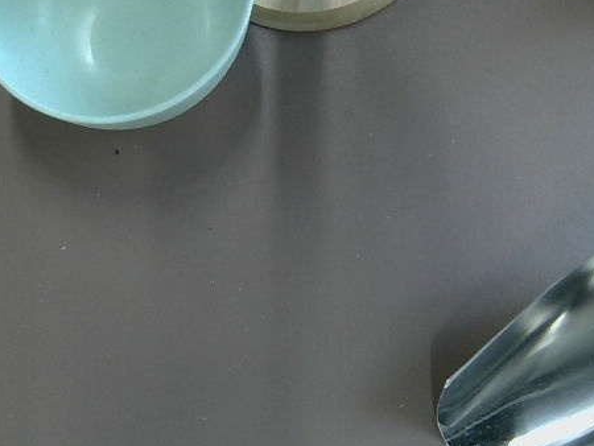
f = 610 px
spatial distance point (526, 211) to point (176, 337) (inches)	7.5
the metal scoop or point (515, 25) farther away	point (515, 25)
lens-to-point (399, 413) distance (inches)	11.9
